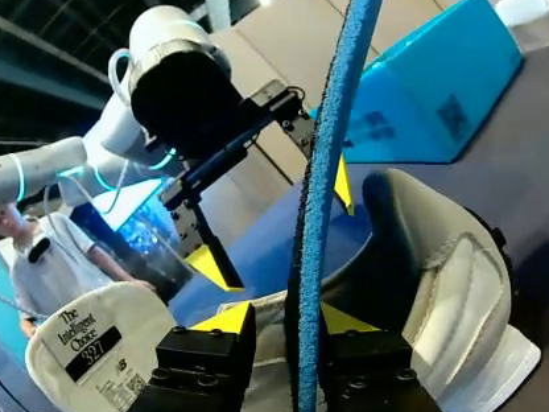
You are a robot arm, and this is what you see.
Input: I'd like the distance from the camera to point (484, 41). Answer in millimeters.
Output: The camera is 263 mm from point (484, 41).
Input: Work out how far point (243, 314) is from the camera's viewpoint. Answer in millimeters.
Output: It's about 103 mm away.
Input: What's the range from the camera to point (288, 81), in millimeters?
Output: Somewhere near 2127 mm.
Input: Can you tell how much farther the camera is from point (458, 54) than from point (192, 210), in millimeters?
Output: 60 mm farther.
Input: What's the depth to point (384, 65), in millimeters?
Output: Point (384, 65) sits about 255 mm away.
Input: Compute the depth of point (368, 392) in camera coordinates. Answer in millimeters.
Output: It's roughly 60 mm from the lens.
